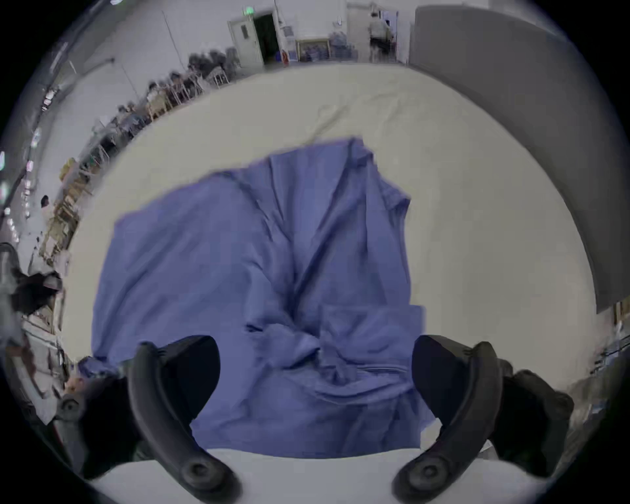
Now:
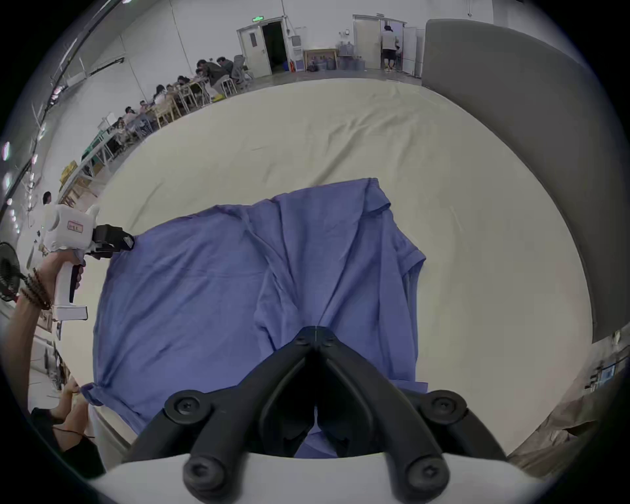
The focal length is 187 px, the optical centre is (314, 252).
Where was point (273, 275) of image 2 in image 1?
[264, 216]
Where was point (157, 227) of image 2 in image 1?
[156, 199]
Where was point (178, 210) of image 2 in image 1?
[177, 182]
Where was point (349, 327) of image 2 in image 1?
[339, 255]
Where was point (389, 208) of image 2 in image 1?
[373, 160]
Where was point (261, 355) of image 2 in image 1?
[251, 287]
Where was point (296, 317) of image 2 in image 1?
[286, 248]
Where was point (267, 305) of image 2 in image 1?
[258, 242]
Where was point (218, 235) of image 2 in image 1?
[214, 193]
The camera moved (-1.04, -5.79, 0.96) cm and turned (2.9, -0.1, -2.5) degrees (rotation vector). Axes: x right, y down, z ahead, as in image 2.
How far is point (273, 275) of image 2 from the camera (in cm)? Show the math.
Same point in image 1: (264, 216)
Lens distortion: small
Without the rotation = (264, 216) rotated by (-2.9, 0.1, 2.5) degrees = (266, 224)
Disparity in y = 224 - 275 = -51 px
Pixels from centre = 224 - 252 = -28 px
Depth = (focal length * move down - pixels from centre * move ahead) / disparity = (187 * (-5.79) - (-28) * 0.96) / (-51) = (-1082.73 - (-26.88)) / (-51) = -1055.85 / (-51) = 20.7 cm
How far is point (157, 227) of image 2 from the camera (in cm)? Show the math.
Same point in image 1: (156, 199)
Lens distortion: too large to triangulate
Depth by eye: about 27.2 cm
